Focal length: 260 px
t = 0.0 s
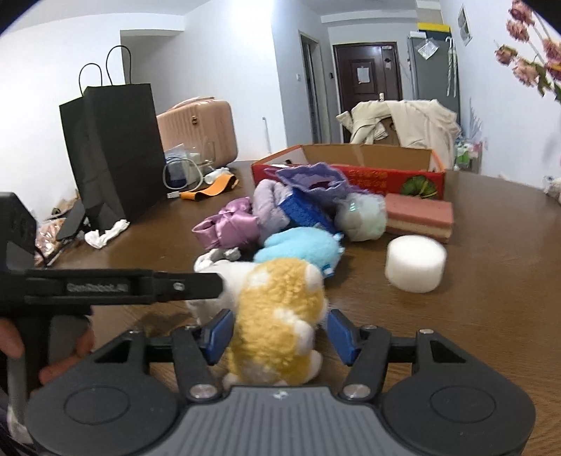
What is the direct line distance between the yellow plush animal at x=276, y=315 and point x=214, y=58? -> About 356.8 centimetres.
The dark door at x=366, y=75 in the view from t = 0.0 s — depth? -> Looks like 364.4 centimetres.
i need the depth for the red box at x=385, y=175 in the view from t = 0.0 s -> Approximately 36.0 centimetres.
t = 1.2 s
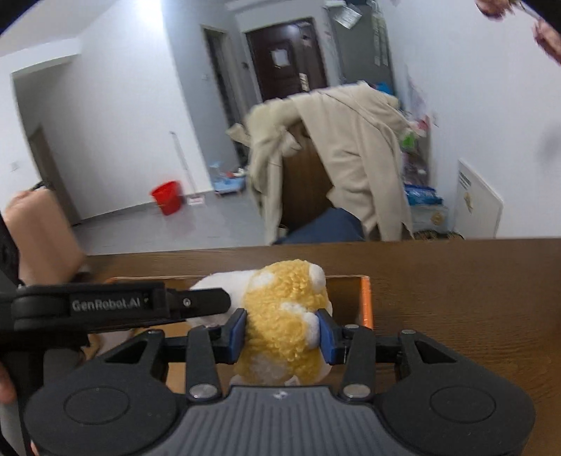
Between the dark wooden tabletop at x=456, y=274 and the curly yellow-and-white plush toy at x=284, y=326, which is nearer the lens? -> The curly yellow-and-white plush toy is nearer the lens.
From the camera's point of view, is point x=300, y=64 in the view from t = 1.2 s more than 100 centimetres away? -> Yes
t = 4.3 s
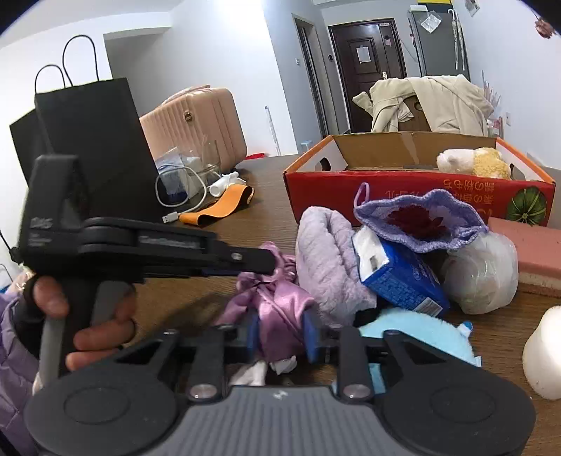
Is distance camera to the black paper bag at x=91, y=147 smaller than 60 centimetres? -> Yes
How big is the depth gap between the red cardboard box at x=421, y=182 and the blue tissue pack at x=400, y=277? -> 8.6 centimetres, approximately.
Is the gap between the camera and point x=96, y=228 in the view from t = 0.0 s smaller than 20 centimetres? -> No
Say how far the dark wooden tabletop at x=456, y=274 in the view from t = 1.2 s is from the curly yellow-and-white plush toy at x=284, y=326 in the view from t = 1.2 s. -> Around 26.6 centimetres, point to point.
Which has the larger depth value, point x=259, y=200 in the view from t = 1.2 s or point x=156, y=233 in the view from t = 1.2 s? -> It's point x=156, y=233 in the view from t = 1.2 s.
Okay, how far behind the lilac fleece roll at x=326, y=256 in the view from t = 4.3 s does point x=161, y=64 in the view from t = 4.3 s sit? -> By about 245.4 centimetres.
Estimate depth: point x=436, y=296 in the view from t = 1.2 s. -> It's roughly 25.6 centimetres from the lens.
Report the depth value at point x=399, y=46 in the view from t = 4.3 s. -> That's 292.7 centimetres.
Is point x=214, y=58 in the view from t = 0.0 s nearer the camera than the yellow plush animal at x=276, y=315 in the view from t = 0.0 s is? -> No
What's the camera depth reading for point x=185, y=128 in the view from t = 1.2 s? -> Its depth is about 227.1 centimetres.
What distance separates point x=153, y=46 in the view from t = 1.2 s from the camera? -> Around 170.4 centimetres.
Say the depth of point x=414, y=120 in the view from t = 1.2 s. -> It's about 139.0 centimetres away.
